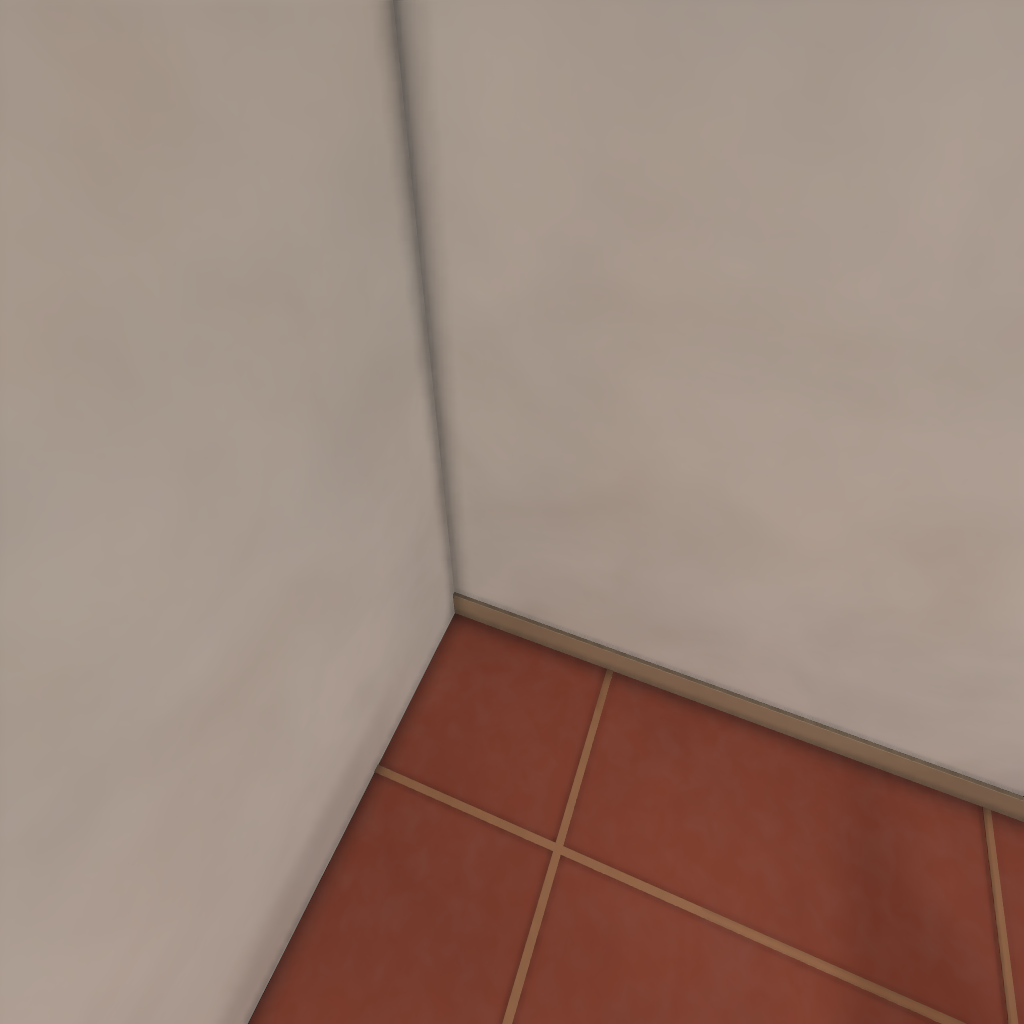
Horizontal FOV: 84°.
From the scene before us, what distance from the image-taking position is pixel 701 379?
27.01 inches

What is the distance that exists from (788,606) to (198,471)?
2.884 feet

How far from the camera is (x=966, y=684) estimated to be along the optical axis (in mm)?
921

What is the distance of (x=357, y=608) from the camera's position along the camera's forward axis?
2.782 feet

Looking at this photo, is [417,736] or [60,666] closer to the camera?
[60,666]

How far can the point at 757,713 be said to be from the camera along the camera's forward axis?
4.018 feet

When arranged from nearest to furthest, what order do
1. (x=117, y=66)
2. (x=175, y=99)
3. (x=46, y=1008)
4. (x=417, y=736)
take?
(x=117, y=66), (x=175, y=99), (x=46, y=1008), (x=417, y=736)

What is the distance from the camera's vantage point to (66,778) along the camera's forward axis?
433mm

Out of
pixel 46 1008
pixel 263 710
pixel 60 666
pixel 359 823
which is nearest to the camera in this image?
pixel 60 666

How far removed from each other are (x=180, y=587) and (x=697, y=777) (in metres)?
1.092

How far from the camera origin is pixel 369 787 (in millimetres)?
1161

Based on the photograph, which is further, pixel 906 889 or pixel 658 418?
pixel 906 889

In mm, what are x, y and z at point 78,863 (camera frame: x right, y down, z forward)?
(-360, 292, 471)

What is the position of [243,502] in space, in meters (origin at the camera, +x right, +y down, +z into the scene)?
(-0.251, -0.009, 0.530)

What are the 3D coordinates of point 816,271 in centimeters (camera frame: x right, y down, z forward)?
(29.7, -23.4, 55.2)

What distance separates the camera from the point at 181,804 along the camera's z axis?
0.581 m

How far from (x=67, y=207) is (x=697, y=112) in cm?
48.1

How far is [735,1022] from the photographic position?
0.953 meters

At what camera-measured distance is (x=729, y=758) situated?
1216 mm

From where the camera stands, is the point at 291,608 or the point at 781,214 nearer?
the point at 781,214

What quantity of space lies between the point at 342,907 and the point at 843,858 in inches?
37.80

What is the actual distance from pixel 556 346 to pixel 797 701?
89.7 centimetres

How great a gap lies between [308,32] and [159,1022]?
103.4 cm
